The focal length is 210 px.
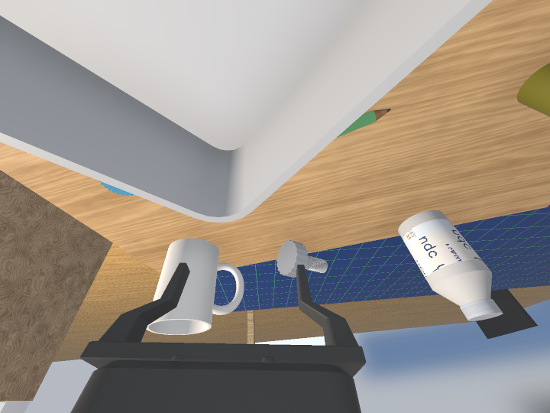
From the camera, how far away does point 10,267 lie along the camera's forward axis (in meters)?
0.383

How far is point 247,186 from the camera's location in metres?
0.136

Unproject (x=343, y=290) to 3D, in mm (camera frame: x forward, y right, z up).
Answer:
(470, 154, -188)

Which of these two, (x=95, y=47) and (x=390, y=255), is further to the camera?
(x=390, y=255)

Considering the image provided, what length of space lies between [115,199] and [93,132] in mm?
131

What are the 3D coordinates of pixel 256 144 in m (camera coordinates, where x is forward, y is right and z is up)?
(0.156, -0.014, 0.046)

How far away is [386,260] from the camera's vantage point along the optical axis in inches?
14.81

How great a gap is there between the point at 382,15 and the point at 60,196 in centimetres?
29.3

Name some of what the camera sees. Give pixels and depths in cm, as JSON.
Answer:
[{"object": "bottle", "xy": [450, 264], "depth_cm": 23.0}, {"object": "mug", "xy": [195, 288], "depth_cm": 23.6}, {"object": "bolt", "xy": [297, 256], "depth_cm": 26.7}]

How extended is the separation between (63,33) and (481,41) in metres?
0.258

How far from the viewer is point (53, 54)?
4.69 inches

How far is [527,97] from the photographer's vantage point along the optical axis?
16.2cm

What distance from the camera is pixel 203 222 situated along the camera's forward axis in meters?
0.254

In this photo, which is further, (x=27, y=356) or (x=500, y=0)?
(x=27, y=356)

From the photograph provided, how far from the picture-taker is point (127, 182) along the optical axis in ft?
0.348

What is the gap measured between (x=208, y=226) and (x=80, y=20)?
19.5 cm

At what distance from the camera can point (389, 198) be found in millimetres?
250

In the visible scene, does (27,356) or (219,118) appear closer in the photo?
(219,118)
